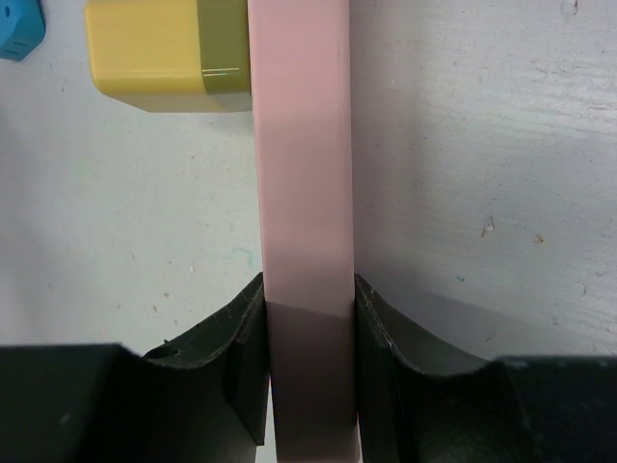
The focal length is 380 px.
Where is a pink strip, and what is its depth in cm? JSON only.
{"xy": [299, 36], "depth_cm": 9.6}
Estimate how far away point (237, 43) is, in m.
0.098
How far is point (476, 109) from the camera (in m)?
0.119
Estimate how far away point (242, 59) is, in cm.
9.8
